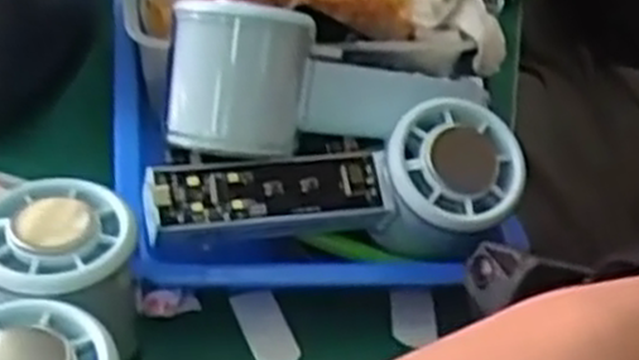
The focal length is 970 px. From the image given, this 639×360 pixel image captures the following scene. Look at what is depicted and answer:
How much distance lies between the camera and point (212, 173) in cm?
38.2

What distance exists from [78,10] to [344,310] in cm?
20.0

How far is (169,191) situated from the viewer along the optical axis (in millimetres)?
373

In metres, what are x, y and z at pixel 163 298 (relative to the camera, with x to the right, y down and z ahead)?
(-0.062, 0.048, 0.385)

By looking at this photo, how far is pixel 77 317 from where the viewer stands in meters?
0.310

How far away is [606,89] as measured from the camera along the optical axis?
80.4 cm

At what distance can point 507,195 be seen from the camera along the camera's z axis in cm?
39.1

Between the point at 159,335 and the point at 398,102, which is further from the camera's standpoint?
the point at 398,102

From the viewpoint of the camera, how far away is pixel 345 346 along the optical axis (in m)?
0.392

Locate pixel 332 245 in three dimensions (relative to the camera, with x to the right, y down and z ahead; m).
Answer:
(0.006, 0.028, 0.416)

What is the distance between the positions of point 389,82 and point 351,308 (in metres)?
0.101

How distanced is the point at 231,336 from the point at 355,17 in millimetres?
164

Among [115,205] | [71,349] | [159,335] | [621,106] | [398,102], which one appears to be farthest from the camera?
[621,106]

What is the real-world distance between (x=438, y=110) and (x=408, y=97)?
0.035 m

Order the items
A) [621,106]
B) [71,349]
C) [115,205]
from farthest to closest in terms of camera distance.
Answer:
[621,106]
[115,205]
[71,349]

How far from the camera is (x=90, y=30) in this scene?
487 millimetres

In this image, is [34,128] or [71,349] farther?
[34,128]

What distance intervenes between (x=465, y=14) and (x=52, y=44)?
19.8 centimetres

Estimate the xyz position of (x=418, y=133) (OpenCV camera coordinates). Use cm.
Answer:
(4.0, -1.9, 39.3)

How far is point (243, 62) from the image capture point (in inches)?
15.03

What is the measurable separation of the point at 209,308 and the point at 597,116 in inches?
20.63

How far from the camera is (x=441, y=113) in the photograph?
0.399 m

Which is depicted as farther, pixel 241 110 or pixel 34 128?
pixel 34 128
